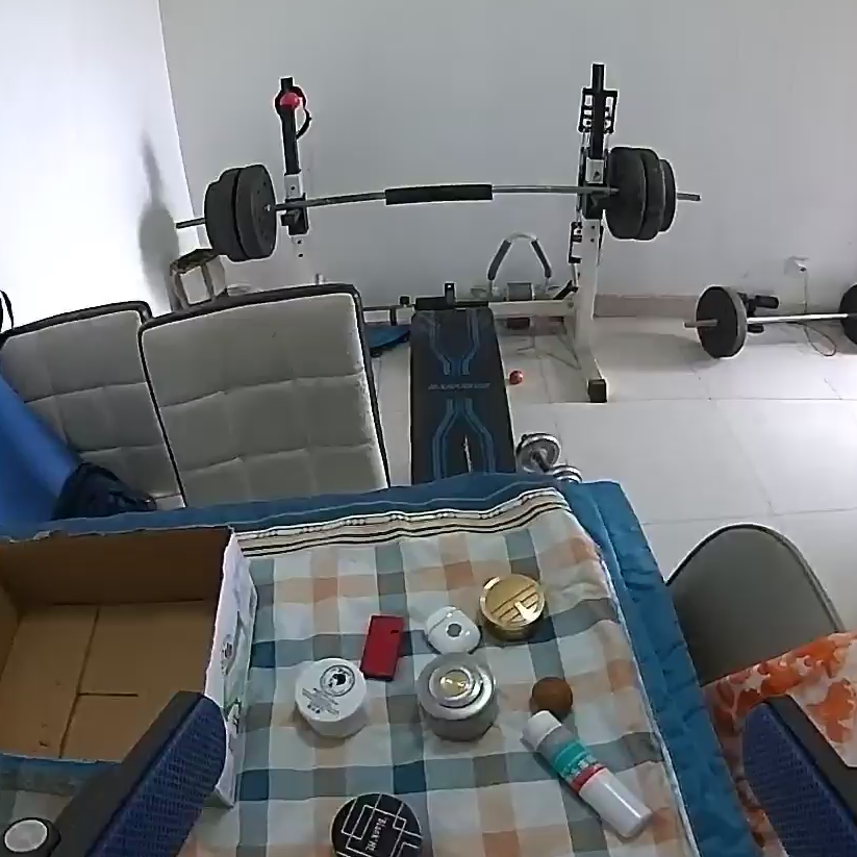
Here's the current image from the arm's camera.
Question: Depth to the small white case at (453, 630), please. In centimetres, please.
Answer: Around 63.0 cm.

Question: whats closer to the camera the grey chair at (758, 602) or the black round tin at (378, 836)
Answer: The black round tin.

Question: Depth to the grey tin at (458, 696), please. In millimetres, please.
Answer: Around 536 mm.

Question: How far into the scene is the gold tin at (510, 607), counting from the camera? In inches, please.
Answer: Around 24.9 in.

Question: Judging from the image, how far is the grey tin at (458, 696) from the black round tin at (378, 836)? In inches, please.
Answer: Around 5.5 in.

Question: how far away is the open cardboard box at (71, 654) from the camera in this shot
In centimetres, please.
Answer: Around 60.2 cm.

